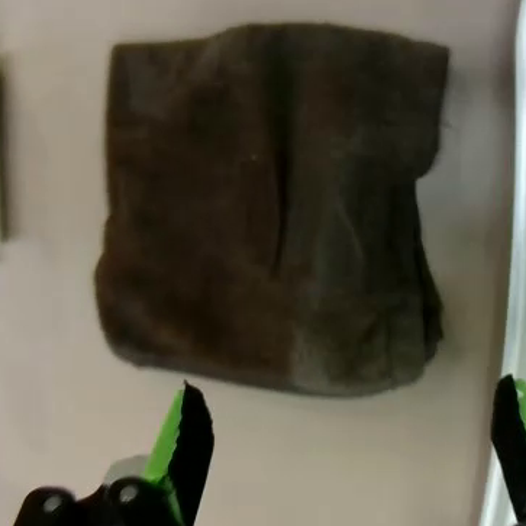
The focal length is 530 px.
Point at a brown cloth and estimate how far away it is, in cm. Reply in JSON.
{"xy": [270, 148], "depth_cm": 21.3}
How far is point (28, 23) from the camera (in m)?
0.253
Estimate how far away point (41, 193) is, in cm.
27.1
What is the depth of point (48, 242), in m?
0.275
